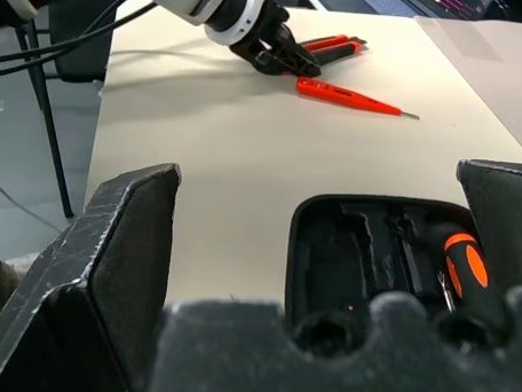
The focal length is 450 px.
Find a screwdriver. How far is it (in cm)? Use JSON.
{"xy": [319, 91], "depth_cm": 43.1}
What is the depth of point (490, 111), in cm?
48.0
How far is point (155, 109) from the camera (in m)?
0.388
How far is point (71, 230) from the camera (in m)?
0.065
